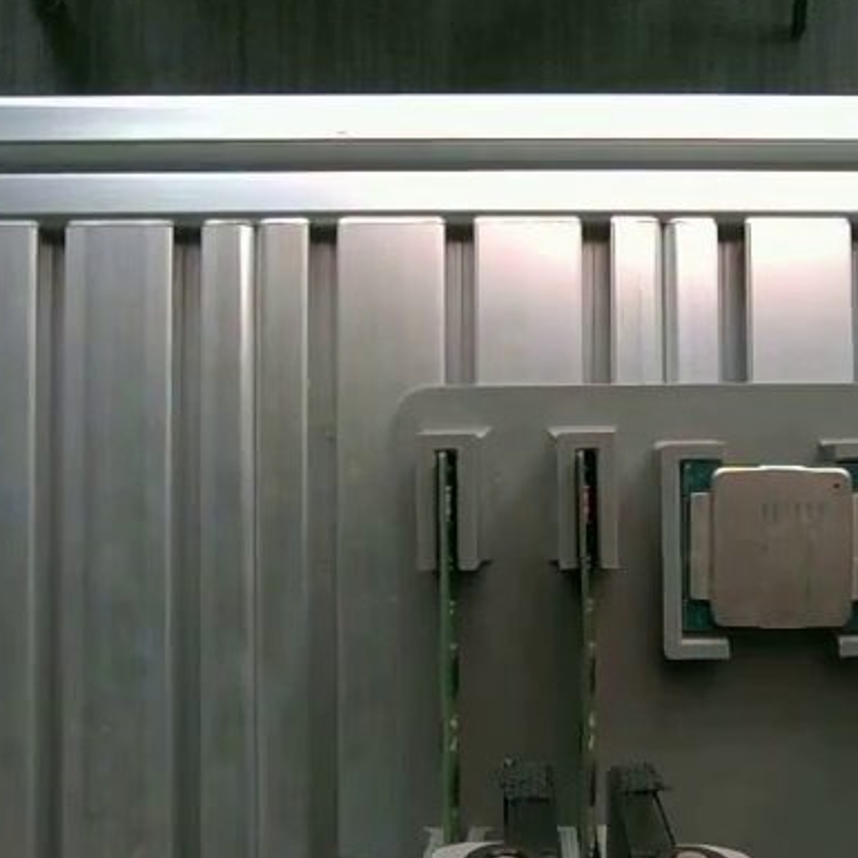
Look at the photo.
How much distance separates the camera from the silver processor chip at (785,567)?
23.3 cm
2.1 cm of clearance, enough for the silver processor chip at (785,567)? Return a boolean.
False
